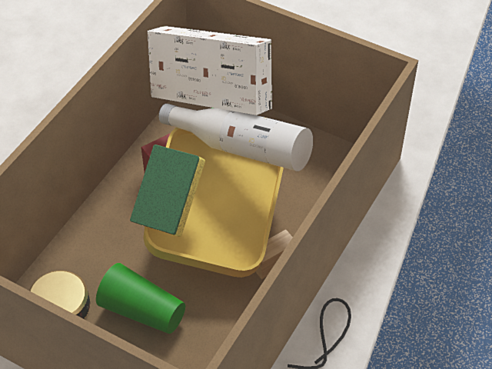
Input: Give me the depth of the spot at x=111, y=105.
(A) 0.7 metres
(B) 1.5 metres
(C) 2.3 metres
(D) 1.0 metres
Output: (B) 1.5 metres
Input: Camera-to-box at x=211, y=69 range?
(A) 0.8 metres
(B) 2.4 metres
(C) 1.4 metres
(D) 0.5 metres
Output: (C) 1.4 metres
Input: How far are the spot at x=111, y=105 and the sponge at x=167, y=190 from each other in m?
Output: 0.2 metres
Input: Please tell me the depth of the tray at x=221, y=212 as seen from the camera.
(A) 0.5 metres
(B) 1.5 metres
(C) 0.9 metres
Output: (B) 1.5 metres
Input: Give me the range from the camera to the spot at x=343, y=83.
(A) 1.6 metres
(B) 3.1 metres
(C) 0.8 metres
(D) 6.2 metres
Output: (A) 1.6 metres
